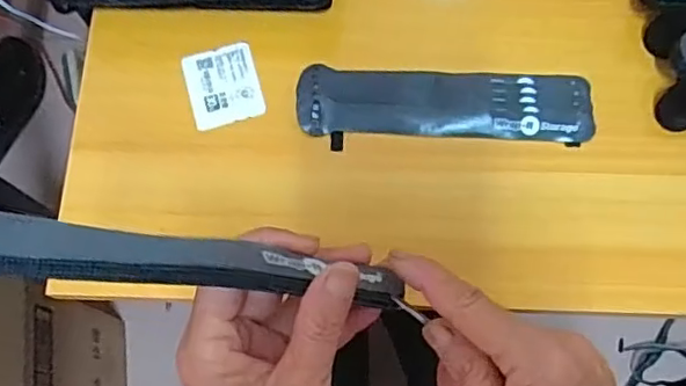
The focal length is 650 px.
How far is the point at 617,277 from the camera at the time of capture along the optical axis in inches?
15.97

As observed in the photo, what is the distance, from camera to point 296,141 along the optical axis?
46.0cm

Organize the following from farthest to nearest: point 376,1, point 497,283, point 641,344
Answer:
point 641,344, point 376,1, point 497,283

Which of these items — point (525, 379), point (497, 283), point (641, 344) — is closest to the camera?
point (525, 379)

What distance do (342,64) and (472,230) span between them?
0.487 feet

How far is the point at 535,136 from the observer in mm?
445

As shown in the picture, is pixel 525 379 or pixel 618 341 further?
pixel 618 341

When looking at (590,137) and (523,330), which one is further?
(590,137)

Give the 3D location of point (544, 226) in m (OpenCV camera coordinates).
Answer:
(0.132, 0.023, 0.418)

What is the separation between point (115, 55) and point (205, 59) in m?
0.064

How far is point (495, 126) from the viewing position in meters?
0.448

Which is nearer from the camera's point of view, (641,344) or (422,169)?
(422,169)

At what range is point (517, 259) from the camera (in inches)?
16.50

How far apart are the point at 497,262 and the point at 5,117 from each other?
2.852 ft

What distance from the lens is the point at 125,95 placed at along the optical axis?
0.478m

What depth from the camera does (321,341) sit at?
0.248 metres

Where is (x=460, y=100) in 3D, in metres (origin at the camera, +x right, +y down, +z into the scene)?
(0.083, -0.062, 0.457)

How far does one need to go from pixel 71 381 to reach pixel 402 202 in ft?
1.647

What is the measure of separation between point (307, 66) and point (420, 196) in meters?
0.122

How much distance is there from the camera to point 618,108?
0.451 metres

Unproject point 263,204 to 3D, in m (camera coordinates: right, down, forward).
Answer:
(-0.052, 0.010, 0.452)

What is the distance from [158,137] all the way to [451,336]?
10.96 inches

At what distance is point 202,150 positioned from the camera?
0.463 meters
